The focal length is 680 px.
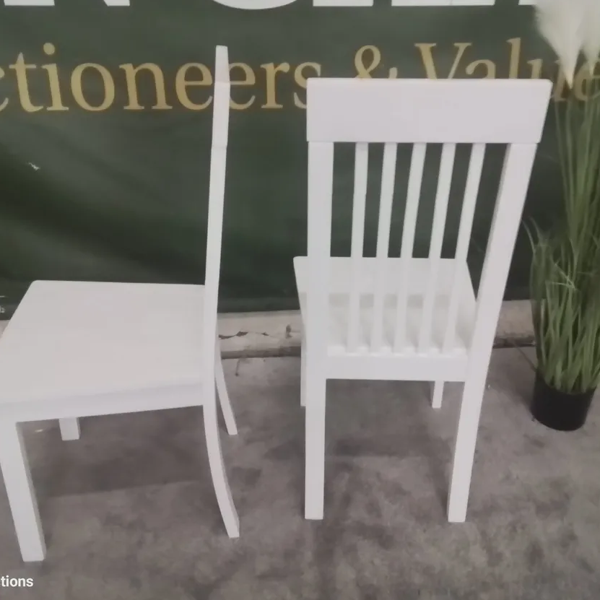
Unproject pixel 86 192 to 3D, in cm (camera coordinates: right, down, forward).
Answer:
(-54, -27, 173)

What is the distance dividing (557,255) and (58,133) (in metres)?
1.23

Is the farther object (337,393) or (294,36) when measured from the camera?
(337,393)

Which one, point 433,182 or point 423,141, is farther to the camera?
point 433,182

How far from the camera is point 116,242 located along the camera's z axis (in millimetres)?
1811

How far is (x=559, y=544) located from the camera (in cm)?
142

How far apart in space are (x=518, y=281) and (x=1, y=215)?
1.41m

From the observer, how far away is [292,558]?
1.40 meters

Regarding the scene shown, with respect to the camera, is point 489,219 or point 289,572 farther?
point 489,219

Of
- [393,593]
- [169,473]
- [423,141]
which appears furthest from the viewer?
[169,473]

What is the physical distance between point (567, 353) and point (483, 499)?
0.39 m

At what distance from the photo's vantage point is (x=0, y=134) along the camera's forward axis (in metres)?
1.64

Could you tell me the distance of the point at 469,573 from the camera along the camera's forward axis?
1.37 metres

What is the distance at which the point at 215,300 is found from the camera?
1.22 meters

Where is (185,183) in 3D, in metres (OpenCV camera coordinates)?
(-0.29, -0.30, 1.73)

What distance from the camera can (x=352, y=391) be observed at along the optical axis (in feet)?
6.09

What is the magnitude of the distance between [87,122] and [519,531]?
1346 millimetres

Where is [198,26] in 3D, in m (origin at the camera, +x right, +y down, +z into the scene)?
(-0.23, -0.62, 1.54)

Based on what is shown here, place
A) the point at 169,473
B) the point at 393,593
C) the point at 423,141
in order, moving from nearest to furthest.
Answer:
1. the point at 423,141
2. the point at 393,593
3. the point at 169,473

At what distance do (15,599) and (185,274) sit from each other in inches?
34.4

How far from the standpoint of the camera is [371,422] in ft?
5.75

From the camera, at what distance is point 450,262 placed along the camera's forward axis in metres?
1.56

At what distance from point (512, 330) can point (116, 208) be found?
46.5 inches
